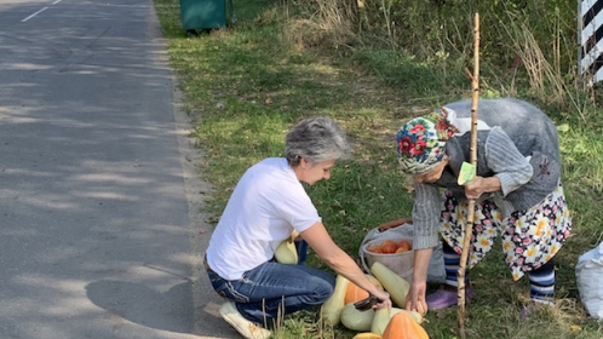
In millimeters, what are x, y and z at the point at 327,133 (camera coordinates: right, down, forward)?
(130, -176, 3869)

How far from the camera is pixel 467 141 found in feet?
12.8

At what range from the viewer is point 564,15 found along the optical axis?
8.43 meters

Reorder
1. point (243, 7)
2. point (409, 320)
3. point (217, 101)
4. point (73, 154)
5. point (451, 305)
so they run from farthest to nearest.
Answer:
point (243, 7) > point (217, 101) > point (73, 154) > point (451, 305) > point (409, 320)

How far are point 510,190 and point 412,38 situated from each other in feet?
28.6

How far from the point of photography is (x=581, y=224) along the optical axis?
208 inches

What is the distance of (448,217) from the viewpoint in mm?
4329

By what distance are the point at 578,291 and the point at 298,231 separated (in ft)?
5.54

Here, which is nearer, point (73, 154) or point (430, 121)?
point (430, 121)

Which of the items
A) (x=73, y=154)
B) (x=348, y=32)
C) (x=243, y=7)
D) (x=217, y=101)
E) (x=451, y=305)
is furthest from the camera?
(x=243, y=7)

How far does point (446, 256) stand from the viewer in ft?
14.7

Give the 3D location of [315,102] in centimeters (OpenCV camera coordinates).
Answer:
(18, -84, 978)

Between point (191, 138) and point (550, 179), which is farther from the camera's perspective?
point (191, 138)

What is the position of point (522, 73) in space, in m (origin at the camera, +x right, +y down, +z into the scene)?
(2.61, -1.14, 9.12)

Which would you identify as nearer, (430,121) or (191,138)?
(430,121)

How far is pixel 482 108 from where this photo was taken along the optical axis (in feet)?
13.2

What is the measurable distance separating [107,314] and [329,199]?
2243mm

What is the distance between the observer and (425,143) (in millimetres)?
3707

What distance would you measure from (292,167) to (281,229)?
34cm

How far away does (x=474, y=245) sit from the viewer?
4.27 meters

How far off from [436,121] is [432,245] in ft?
2.28

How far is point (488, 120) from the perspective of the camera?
13.0 feet

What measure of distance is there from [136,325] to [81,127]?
491 centimetres
